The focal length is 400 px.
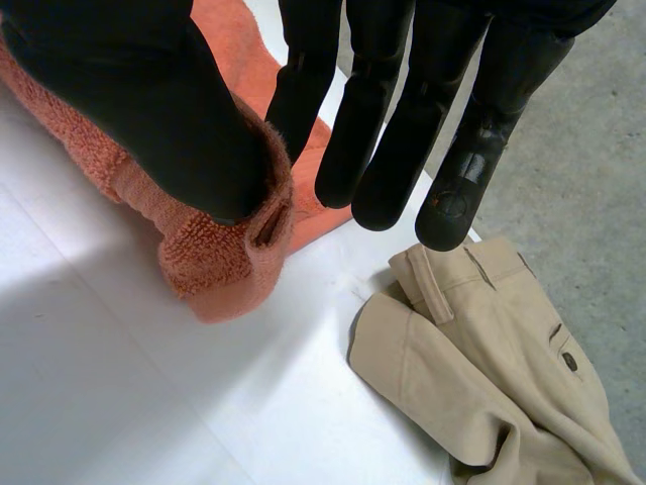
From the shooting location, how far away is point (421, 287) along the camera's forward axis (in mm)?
267

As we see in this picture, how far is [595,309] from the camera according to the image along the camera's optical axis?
1.970ft

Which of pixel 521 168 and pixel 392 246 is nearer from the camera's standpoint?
pixel 392 246

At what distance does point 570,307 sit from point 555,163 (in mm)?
229

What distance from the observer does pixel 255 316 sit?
8.70 inches

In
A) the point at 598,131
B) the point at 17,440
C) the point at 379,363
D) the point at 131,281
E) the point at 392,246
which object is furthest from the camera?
the point at 598,131

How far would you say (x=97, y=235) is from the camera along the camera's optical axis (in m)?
0.184

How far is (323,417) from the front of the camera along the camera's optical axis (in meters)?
0.213

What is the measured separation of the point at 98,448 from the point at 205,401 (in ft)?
0.148

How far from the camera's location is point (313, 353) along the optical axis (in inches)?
9.21

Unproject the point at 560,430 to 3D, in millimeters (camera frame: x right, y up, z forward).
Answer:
(142, -112, 231)

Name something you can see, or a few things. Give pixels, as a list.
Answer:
- bunched towel [217, 258]

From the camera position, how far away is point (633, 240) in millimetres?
548

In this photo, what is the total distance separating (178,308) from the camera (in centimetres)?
19.1

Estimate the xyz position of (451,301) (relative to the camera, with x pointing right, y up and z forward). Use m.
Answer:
(0.086, -0.041, 0.259)

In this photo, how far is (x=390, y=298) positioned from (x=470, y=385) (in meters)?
0.088

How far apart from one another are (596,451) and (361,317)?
0.497 ft

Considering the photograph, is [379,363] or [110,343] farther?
[379,363]
